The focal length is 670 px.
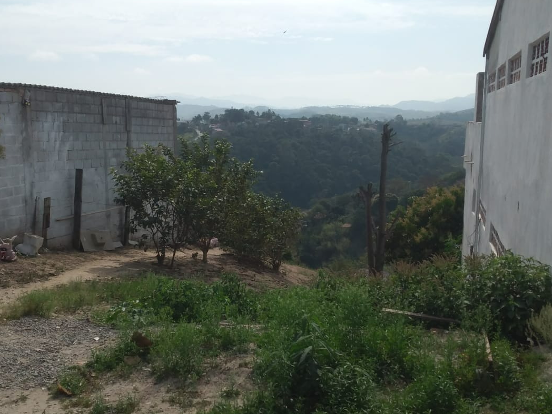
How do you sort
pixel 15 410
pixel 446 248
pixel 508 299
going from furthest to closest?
pixel 446 248 > pixel 508 299 > pixel 15 410

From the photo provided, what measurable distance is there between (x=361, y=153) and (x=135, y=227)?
44041mm

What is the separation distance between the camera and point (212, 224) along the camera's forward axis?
45.3 feet

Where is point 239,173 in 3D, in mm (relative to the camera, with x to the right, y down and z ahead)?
(-902, -814, 16329)

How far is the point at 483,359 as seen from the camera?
557cm

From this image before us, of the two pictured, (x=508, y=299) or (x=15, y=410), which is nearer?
(x=15, y=410)

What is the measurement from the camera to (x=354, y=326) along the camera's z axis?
6664mm

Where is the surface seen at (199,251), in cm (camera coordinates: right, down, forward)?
(-205, 119, 1762)

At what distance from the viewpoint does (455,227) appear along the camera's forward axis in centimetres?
2676

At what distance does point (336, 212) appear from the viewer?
4227 cm

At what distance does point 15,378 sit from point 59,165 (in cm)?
946

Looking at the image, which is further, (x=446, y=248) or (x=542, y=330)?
(x=446, y=248)

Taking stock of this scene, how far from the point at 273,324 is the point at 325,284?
2549 mm

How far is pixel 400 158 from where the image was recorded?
193 ft

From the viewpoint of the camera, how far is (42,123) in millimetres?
14307

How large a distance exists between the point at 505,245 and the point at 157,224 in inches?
263

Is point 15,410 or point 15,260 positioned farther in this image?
point 15,260

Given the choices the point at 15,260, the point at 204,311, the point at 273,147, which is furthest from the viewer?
the point at 273,147

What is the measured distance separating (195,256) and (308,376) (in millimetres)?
10385

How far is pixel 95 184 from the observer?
53.4 feet

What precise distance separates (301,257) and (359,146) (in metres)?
22.0

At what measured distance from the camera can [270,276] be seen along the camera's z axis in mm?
15883

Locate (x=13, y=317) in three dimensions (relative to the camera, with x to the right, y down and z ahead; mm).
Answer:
(-3252, 1367, 7994)
